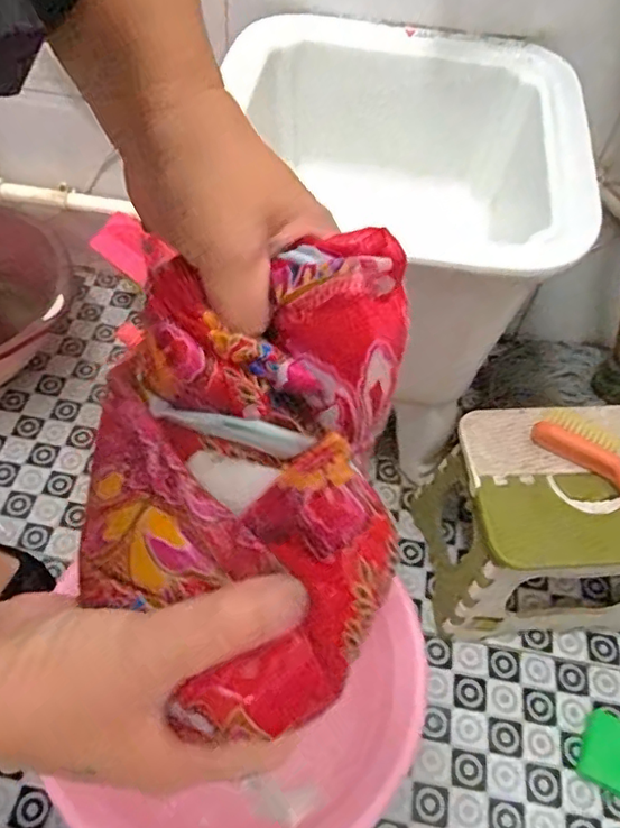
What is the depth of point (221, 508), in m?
0.18
